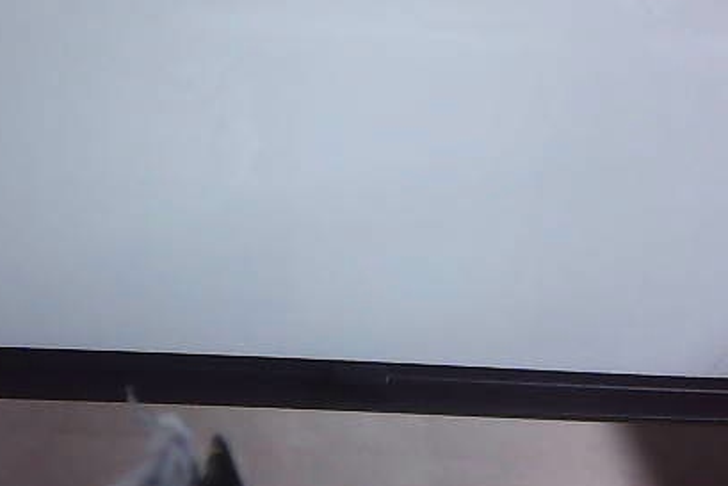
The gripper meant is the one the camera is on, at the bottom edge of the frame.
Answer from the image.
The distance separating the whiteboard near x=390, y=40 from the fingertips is 0.33m.
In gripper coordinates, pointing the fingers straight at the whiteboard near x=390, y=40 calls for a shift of 0.06m right and 0.07m down.
